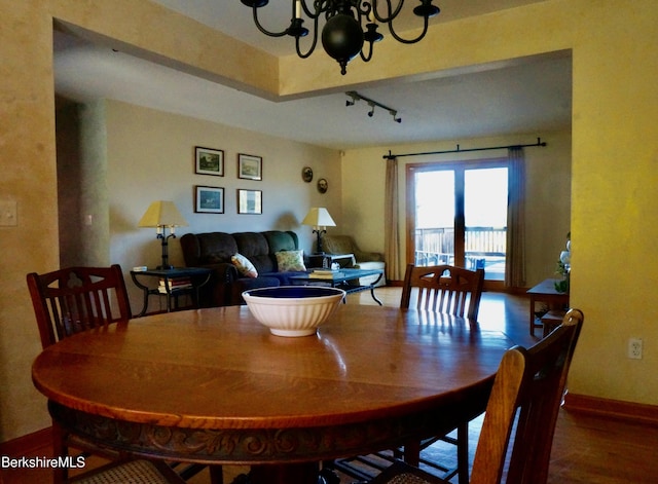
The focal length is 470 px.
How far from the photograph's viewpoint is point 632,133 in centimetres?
261

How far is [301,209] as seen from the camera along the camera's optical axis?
7.93 meters

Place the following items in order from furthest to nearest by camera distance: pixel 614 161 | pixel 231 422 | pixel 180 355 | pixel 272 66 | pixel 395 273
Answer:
pixel 395 273 → pixel 272 66 → pixel 614 161 → pixel 180 355 → pixel 231 422

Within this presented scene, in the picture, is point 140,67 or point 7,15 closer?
point 7,15

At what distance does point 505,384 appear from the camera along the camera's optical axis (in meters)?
0.65

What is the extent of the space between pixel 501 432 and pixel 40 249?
2.36 m

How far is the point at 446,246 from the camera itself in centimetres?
817

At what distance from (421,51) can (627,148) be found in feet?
4.70

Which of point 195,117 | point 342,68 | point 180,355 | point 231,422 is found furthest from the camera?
point 195,117

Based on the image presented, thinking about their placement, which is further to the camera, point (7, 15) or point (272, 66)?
point (272, 66)

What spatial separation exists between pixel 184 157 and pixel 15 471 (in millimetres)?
4347

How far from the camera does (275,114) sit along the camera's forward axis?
5781 millimetres

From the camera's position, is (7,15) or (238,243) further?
(238,243)

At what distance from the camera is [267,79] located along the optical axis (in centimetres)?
371

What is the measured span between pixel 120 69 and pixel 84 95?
1.18 meters

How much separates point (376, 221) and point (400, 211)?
51 cm

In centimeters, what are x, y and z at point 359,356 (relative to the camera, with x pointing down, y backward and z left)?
(30, -122, -8)

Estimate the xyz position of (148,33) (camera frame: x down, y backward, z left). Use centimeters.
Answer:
(-125, -279, 108)

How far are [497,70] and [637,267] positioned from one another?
7.45ft

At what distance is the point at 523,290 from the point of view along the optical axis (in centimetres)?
732

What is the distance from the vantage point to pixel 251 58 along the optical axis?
356 cm

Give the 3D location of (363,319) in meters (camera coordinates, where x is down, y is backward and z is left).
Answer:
(0.29, -1.74, -0.13)

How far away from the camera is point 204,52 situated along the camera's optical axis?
316 centimetres
